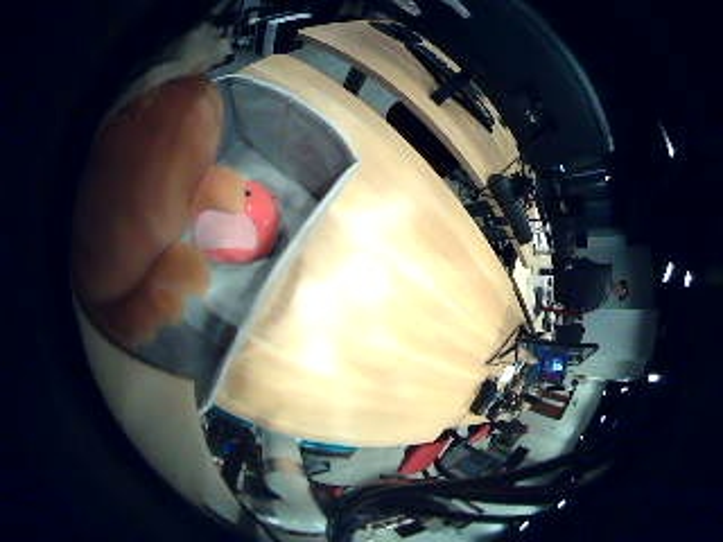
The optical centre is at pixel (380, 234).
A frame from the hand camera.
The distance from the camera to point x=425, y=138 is 0.744 metres.
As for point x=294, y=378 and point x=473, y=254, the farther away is point x=473, y=254.
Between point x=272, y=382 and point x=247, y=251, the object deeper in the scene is point x=272, y=382.
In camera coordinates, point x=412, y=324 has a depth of 0.364 metres.
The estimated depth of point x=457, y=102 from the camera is 0.433 metres.
